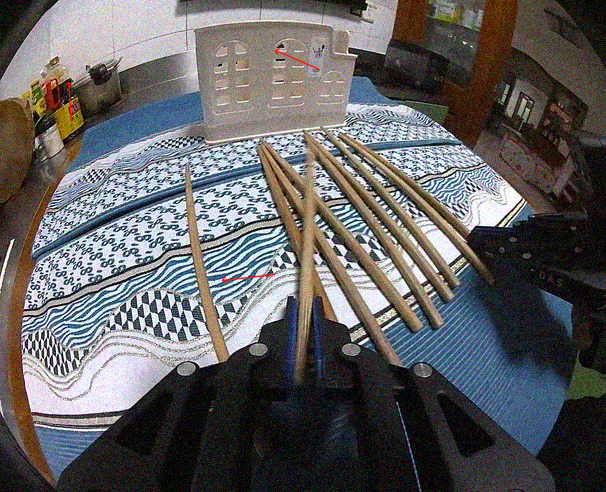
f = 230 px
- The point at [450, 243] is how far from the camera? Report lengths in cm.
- 17.7 cm
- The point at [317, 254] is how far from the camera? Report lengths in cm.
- 15.7 cm
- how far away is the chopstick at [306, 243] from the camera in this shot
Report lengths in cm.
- 15.3 cm
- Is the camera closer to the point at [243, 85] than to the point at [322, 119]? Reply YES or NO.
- YES
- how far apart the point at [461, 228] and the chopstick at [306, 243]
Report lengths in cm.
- 15.1 cm
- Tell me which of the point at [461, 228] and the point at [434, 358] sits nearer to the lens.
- The point at [434, 358]
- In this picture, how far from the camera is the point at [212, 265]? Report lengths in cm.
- 14.6 cm
